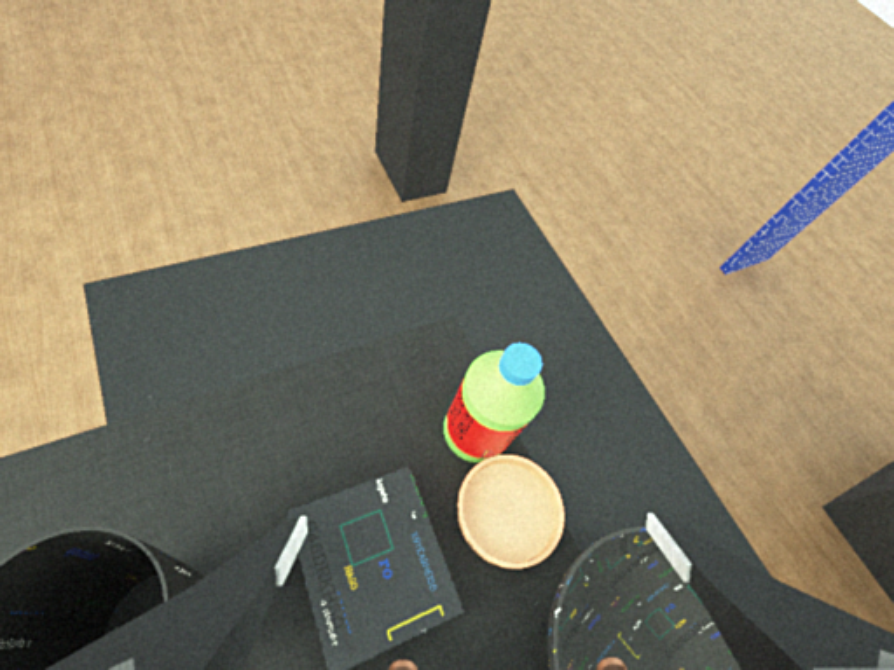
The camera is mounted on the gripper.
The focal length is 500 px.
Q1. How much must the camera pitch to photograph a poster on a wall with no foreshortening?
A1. 58 deg

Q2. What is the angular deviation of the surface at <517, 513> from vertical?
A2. 90 deg

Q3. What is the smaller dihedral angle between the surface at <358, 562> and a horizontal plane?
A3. 0 deg

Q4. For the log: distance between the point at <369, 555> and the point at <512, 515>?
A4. 5.5 inches

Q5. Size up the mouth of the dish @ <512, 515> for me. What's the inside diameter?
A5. 3.6 inches

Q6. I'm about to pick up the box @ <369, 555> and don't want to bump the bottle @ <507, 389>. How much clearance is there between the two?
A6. 2.0 inches

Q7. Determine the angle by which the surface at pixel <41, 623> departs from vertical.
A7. 2 deg

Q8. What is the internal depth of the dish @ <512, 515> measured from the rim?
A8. 0.5 inches

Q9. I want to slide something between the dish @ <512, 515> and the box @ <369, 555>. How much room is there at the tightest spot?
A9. 1.1 inches

